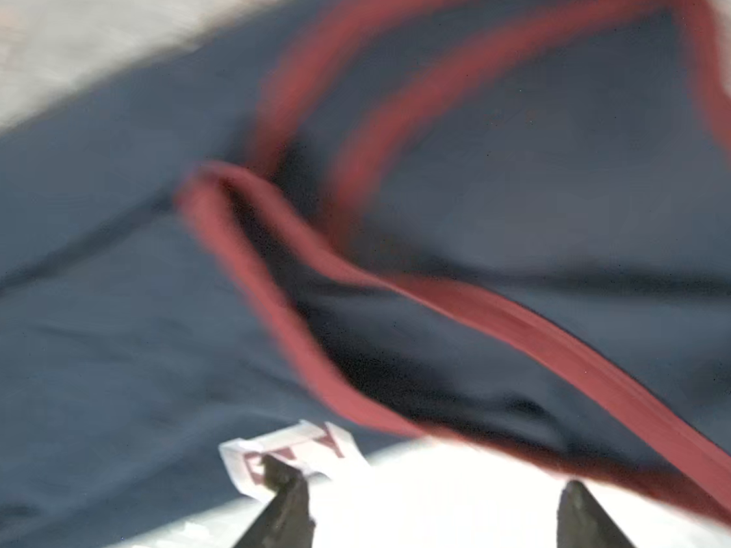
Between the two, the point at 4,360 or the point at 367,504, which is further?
the point at 4,360

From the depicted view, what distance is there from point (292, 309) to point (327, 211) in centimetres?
4.9

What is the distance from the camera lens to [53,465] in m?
0.266

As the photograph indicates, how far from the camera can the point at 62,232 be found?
0.843 ft

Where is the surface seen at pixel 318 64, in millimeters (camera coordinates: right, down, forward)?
(-22, -97, 218)

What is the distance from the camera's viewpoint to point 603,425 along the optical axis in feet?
0.639

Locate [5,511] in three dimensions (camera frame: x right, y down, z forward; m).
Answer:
(-0.185, 0.117, 0.275)

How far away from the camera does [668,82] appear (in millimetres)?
178

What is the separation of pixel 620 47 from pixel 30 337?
12.92 inches

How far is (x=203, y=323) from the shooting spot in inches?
9.44

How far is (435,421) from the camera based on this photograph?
21.4 centimetres

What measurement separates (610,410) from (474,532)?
8.6cm

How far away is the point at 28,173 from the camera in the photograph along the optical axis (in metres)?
0.260

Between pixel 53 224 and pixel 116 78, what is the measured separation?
0.257 feet

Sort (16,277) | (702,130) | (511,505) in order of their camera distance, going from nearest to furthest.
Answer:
(702,130) → (511,505) → (16,277)

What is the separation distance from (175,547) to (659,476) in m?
0.244

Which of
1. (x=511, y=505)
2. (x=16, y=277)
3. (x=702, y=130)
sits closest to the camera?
(x=702, y=130)

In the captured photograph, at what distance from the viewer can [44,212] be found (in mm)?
259

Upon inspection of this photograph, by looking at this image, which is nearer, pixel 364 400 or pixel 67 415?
pixel 364 400

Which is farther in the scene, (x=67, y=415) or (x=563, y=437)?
(x=67, y=415)

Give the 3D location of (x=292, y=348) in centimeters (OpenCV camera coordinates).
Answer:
(-3.4, 3.4, 22.7)

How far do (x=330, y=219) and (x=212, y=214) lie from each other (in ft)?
0.187

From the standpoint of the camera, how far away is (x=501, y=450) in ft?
0.681
